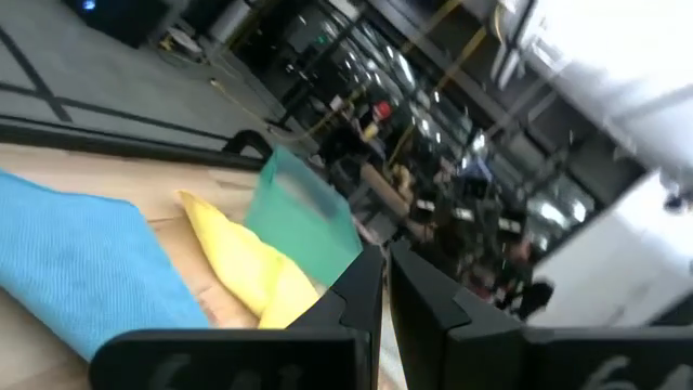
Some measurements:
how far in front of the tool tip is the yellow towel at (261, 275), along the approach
about 24.8 cm
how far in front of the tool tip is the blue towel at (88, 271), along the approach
about 11.0 cm
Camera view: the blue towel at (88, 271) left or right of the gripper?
left
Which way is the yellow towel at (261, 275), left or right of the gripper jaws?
left
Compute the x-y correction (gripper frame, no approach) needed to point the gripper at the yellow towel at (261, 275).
left by 11.1 cm and down by 16.3 cm
